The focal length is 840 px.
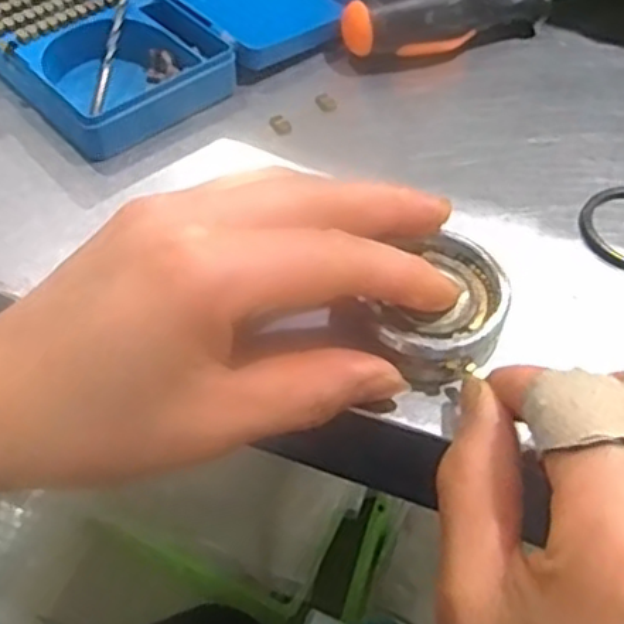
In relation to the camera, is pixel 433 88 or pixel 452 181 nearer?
pixel 452 181

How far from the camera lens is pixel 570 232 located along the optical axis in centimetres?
30.5

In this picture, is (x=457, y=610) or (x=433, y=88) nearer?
(x=457, y=610)

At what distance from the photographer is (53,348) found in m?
0.22

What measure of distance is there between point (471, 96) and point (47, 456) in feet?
0.76

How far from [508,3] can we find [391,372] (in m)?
0.21

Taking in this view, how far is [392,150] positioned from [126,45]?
118 mm

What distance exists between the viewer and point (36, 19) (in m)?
0.33

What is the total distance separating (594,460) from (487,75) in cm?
21.9

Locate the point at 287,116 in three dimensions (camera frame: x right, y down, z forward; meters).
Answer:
(-0.010, -0.079, 0.337)

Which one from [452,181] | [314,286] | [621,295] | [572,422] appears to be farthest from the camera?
[452,181]

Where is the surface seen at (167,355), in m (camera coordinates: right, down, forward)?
(-0.036, 0.011, 0.214)

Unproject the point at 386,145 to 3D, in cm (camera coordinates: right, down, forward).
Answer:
(3.0, -6.6, 33.1)

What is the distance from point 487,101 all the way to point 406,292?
14.6cm

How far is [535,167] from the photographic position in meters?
0.33

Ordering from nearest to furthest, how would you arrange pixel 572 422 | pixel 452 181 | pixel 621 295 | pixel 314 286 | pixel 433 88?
pixel 572 422
pixel 314 286
pixel 621 295
pixel 452 181
pixel 433 88

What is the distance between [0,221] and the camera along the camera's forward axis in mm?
297

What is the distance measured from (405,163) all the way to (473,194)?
0.096 feet

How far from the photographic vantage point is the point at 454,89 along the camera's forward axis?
357mm

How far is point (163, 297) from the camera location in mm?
211

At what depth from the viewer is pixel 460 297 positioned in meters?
0.27

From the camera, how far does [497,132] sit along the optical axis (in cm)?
34.0
